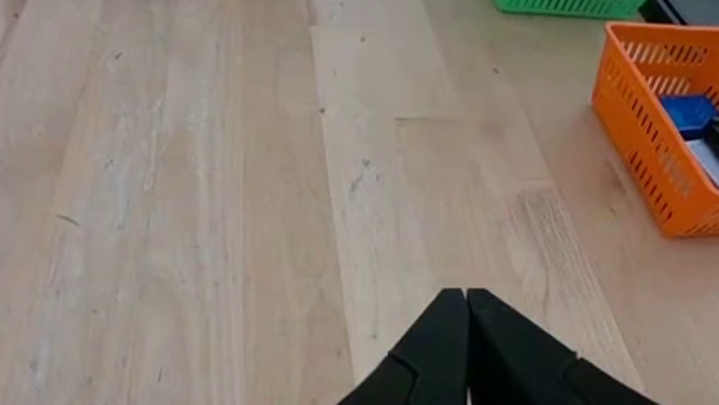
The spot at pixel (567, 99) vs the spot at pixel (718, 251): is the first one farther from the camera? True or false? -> True.
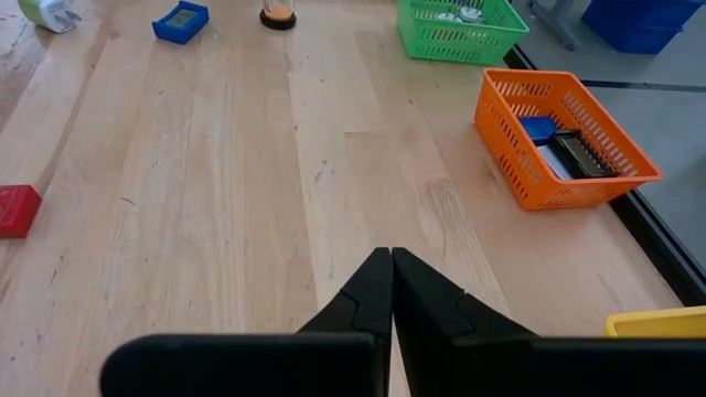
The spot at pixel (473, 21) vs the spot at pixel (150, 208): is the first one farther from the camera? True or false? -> True.
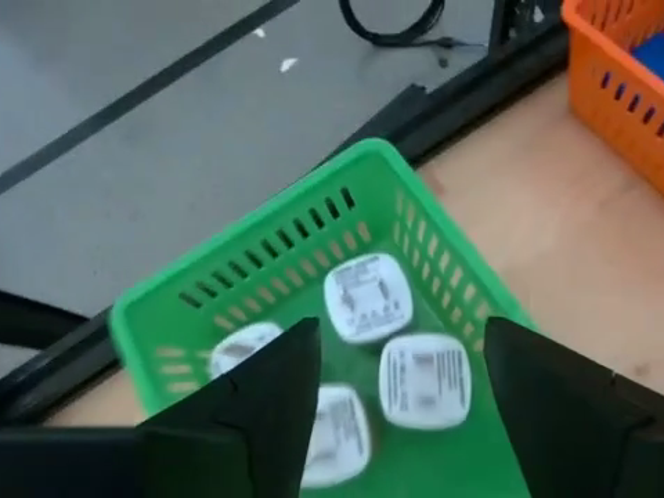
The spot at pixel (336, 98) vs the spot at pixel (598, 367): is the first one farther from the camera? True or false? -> True.
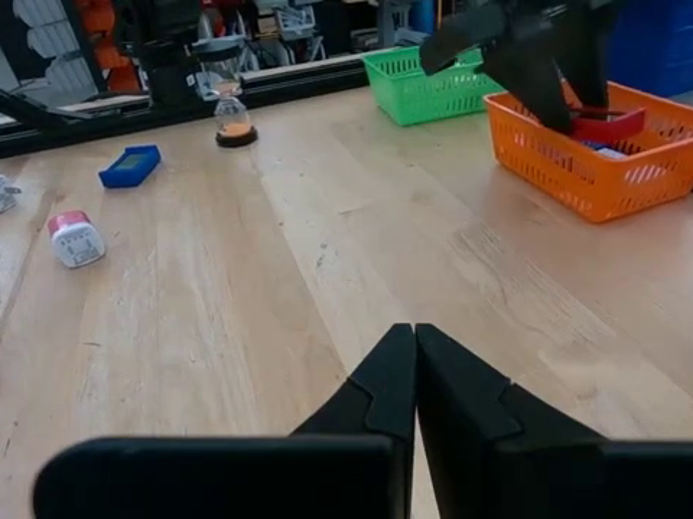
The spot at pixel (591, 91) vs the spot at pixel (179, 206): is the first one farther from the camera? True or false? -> False.
